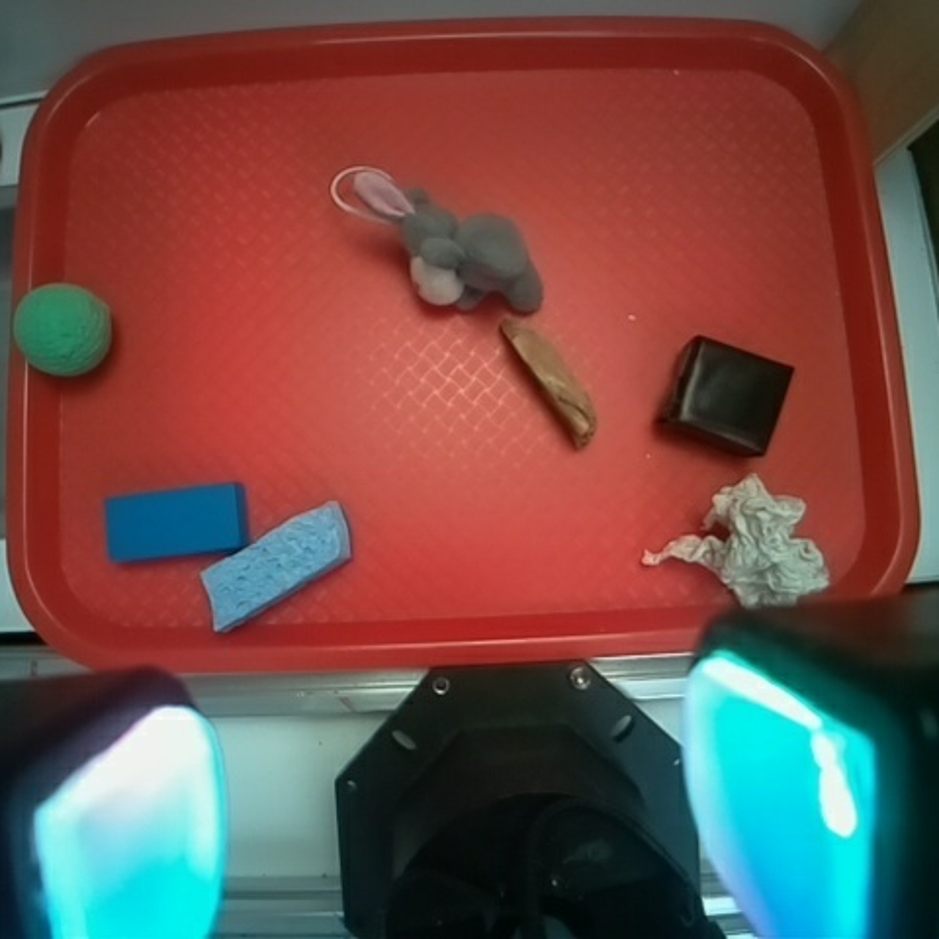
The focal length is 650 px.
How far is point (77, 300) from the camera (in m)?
0.275
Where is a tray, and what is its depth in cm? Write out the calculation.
Position in the image: (452, 118)
Opposite edges: (11, 360), (894, 327)
Size in the image = √((894 - 11)² + (360 - 327)²) = 884 px
Actual size ≈ 40.7 cm
Depth = focal length · actual size / size in the image = 650 · 40.7 / 884 = 29.9 cm
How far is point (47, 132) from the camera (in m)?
0.296
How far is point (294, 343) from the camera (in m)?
0.298
